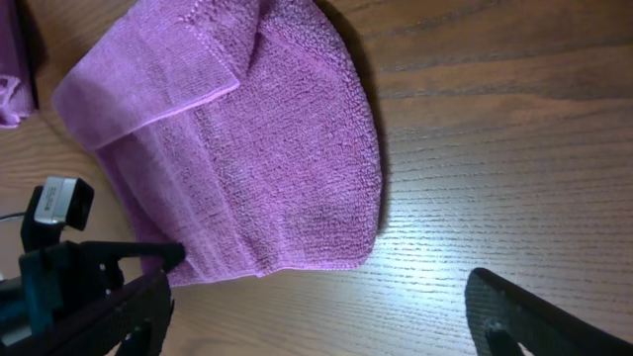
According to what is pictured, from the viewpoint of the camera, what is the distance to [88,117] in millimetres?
300

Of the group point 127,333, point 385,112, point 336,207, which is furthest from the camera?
point 336,207

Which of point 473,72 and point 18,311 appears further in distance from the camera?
point 18,311

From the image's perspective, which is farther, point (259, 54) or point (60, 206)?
point (60, 206)

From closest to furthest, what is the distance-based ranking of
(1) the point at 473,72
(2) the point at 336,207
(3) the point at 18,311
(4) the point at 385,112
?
(1) the point at 473,72
(4) the point at 385,112
(2) the point at 336,207
(3) the point at 18,311

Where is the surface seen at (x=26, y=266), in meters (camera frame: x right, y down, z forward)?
(-0.199, 0.062, 0.220)

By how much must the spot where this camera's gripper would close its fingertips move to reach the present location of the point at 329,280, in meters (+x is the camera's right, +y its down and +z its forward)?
(0.012, 0.040, 0.137)

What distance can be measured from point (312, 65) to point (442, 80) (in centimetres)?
7.0

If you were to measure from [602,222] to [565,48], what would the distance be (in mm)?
79

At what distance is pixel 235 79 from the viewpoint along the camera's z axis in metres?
0.201

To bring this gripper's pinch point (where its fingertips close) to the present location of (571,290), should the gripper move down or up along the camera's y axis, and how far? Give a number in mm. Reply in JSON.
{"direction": "down", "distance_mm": 22}

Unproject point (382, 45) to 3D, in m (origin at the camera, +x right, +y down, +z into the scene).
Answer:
(0.036, -0.068, 0.166)

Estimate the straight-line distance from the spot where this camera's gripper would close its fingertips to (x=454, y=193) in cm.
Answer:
11.0

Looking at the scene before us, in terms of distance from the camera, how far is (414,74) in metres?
0.163

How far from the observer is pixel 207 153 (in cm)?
24.6

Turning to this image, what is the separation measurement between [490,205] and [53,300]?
290 mm

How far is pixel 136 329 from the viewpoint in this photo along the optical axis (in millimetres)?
79

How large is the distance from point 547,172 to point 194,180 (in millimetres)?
237

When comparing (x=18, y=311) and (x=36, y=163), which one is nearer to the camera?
(x=18, y=311)

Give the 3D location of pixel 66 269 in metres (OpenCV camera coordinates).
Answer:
(-0.183, 0.069, 0.236)

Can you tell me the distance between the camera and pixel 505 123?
15.0 centimetres

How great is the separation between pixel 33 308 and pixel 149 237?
0.108 metres

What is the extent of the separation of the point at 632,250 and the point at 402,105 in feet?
0.398

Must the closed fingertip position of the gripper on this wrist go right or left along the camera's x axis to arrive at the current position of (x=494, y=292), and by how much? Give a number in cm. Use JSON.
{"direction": "right", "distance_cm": 4.6}

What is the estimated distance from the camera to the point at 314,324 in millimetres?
254

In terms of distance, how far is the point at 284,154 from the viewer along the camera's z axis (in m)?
0.212

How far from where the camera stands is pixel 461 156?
163 millimetres
